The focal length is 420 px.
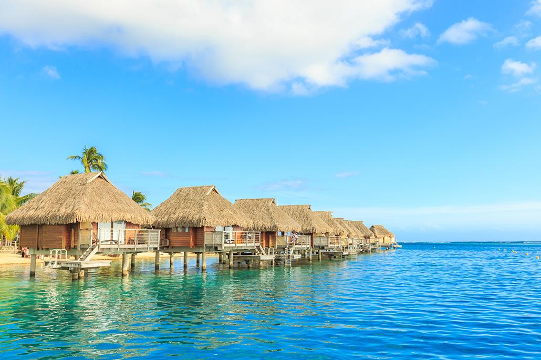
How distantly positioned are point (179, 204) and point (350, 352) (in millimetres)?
24627

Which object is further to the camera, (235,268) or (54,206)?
(235,268)

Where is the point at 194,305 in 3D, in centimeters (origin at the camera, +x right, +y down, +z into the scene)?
(-328, 539, 1794)

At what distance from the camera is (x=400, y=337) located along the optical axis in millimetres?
12766

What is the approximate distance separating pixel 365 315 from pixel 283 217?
26.9m

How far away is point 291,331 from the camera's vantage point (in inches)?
526

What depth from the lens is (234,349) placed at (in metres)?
11.4

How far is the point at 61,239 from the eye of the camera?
25.3 meters

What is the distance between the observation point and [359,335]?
42.7 feet

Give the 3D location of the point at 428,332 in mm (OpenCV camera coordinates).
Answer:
(5099, 4904, 13461)

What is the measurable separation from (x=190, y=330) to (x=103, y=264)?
1200cm

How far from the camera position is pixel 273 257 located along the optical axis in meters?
35.4

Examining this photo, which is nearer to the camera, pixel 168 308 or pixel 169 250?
pixel 168 308

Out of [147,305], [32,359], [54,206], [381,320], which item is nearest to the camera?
[32,359]

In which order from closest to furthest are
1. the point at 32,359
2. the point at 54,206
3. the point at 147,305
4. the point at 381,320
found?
the point at 32,359
the point at 381,320
the point at 147,305
the point at 54,206

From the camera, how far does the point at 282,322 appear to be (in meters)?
14.7

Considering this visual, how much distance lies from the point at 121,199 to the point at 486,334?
23196 millimetres

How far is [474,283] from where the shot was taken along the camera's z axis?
27703 mm

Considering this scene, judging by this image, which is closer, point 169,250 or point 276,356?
point 276,356

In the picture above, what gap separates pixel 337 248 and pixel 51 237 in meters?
37.0

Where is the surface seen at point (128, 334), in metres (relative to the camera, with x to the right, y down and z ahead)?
(-4.37, 4.75, 12.86)

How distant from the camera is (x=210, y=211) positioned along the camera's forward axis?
31.9m

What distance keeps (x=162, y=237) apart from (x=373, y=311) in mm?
20456
